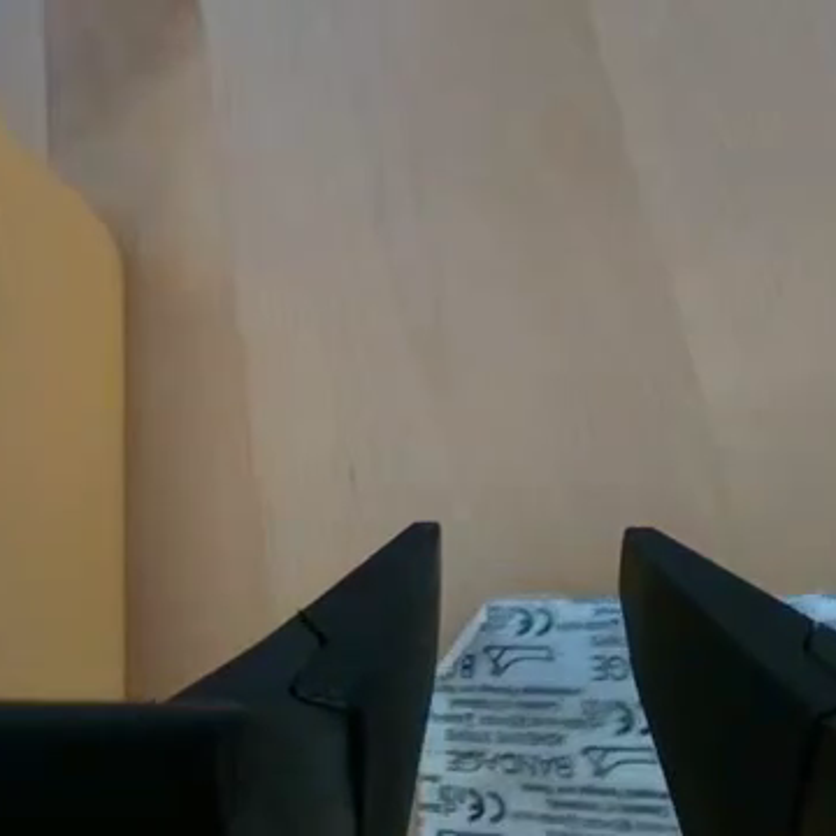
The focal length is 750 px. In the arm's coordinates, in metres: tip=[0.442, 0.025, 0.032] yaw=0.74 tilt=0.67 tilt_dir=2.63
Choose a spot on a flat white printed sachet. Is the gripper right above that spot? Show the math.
Flat white printed sachet: at (528, 681)
Where the gripper would land: (557, 574)
Gap right in the picture ≈ -0.005 m
Gap up in the picture ≈ -0.019 m
Picture right, in the arm's axes = (cos(yaw), sin(yaw)) = (cos(0.74), sin(0.74)) = (0.738, 0.674)
Picture up, in the arm's axes = (-sin(yaw), cos(yaw)) = (-0.674, 0.738)
Move = gap right × picture right + gap up × picture up = -0.005 × (0.738, 0.674) + (-0.019) × (-0.674, 0.738) = (0.009, -0.017) m
New position = tip + move = (0.442, 0.025) + (0.009, -0.017) = (0.451, 0.008) m
Length of the move = √(0.009² + (-0.017)²) = 0.019 m
Lined up (within 0.02 m)? 0.019 < 0.02, so yes
